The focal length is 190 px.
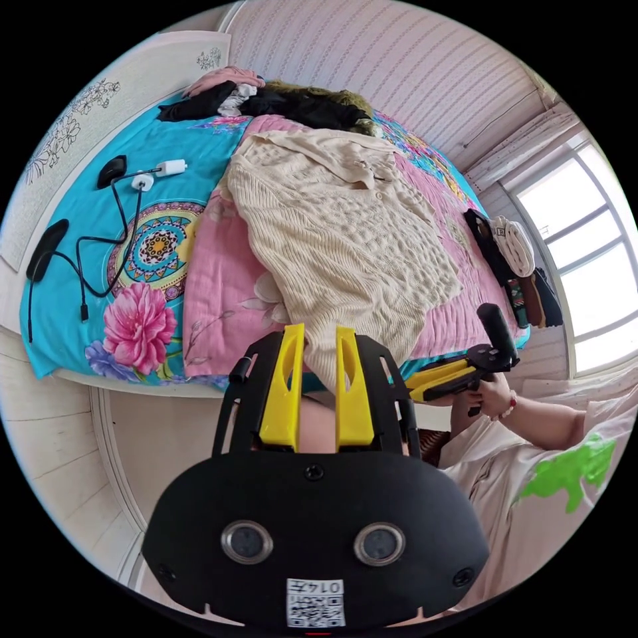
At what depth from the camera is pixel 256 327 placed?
0.222 meters

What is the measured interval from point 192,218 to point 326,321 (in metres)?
0.255

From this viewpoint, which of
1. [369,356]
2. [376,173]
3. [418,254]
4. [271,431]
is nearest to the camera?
[271,431]

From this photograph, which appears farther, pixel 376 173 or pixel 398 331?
pixel 376 173

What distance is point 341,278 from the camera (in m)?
0.251

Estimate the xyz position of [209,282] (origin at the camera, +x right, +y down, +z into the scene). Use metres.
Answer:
(-0.138, -0.052, 0.204)

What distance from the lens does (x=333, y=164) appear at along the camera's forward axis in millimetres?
356

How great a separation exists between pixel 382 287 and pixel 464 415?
0.450 meters

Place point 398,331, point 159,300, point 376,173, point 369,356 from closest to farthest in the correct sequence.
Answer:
point 369,356 < point 159,300 < point 398,331 < point 376,173

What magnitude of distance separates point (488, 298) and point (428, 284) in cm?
43.2

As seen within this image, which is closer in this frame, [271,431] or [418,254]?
[271,431]

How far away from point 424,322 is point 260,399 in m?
0.319

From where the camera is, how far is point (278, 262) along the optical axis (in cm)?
22.3

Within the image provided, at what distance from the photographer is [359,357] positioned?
3.74 inches

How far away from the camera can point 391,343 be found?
0.943 feet

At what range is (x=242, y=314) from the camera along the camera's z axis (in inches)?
8.51

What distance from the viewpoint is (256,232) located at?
0.212 m

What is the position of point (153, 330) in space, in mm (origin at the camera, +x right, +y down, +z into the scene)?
(-205, 7, 174)

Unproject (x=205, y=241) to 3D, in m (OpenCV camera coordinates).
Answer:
(-0.155, -0.111, 0.207)

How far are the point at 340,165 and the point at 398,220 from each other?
20.8 centimetres

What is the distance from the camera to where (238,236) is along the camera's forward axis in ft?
0.741

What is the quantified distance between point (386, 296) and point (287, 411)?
260mm

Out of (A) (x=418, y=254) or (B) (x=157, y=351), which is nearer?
(B) (x=157, y=351)
